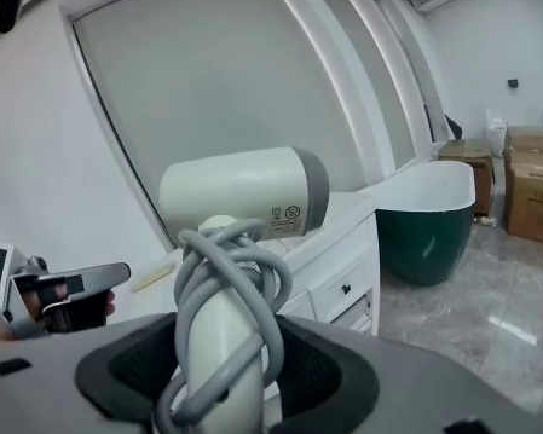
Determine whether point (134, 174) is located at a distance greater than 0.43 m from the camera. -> yes
